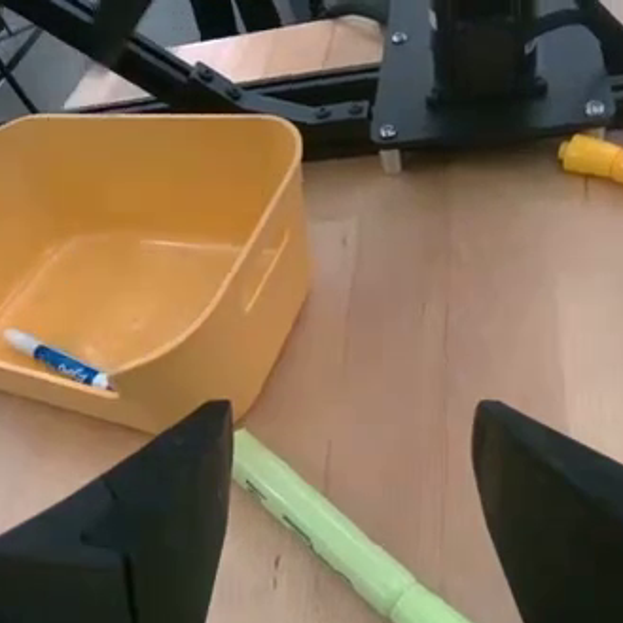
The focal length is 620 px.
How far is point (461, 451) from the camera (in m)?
0.242
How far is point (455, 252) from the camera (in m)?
0.310
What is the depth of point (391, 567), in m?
0.206
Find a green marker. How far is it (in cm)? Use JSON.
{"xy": [349, 559], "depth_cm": 21.1}
